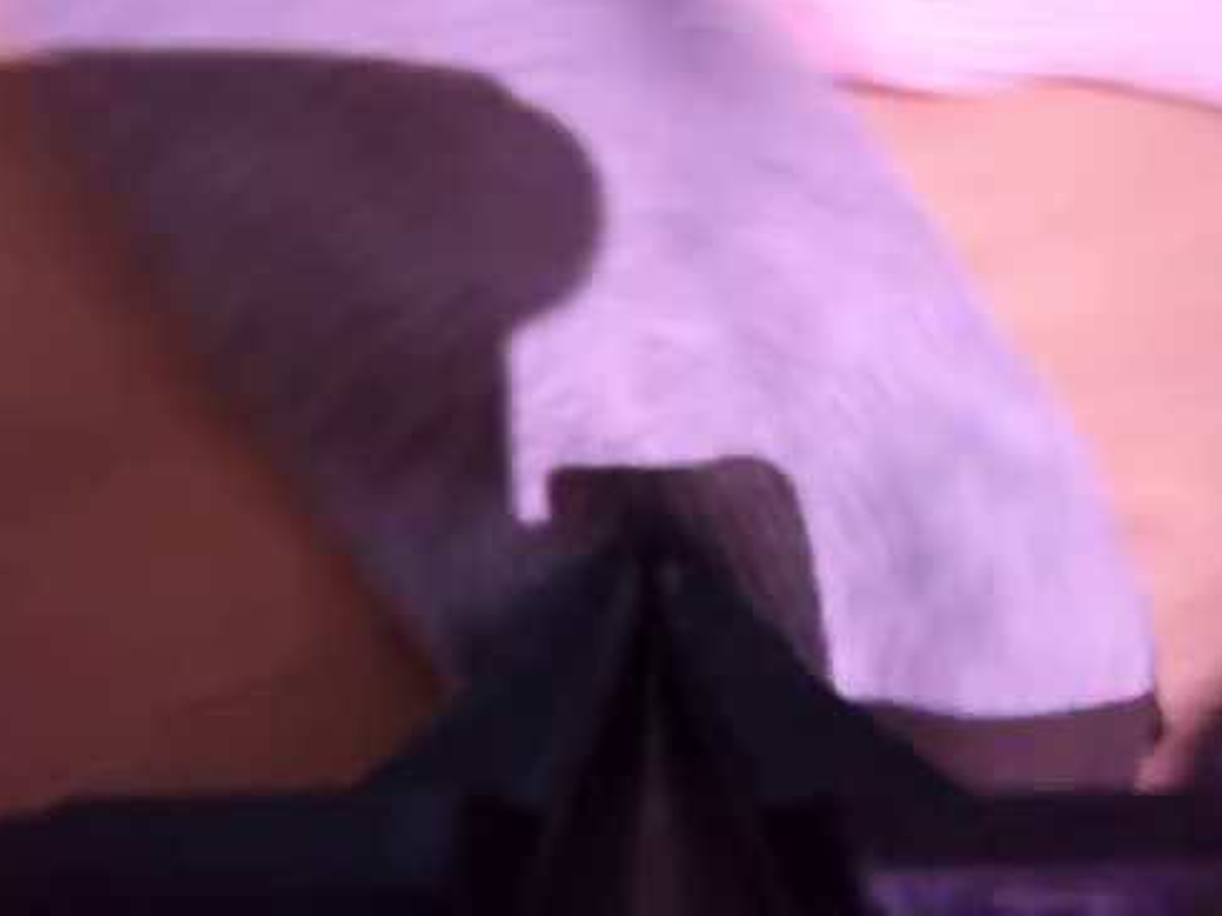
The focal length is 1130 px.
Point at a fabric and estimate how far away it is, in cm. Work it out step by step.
Location: (646, 252)
Opposite edges: (272, 438), (827, 85)
Apparent span = √((827 - 272)² + (438 - 85)²) = 658 px
Actual span ≈ 8.0 cm
Depth = focal length · actual span / apparent span = 1130 · 8.0 / 658 = 13.7 cm
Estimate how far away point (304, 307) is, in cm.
12.6
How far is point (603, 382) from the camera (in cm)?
13.0
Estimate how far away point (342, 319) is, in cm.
12.6
